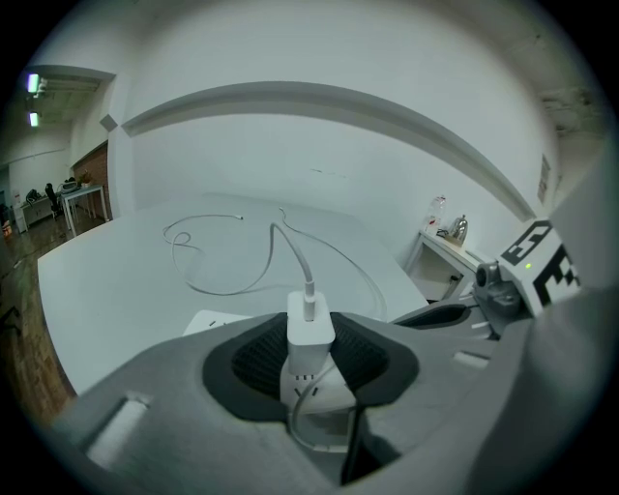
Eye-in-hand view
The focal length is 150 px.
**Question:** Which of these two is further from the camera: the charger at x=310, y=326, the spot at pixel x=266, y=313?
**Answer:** the spot at pixel x=266, y=313

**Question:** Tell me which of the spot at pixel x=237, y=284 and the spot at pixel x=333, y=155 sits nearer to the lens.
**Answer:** the spot at pixel x=237, y=284

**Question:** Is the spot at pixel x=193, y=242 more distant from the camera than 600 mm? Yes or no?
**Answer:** no

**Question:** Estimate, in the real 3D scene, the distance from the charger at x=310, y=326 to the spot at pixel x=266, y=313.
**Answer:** 102 mm

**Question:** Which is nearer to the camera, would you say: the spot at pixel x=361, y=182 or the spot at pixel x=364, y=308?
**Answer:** the spot at pixel x=364, y=308

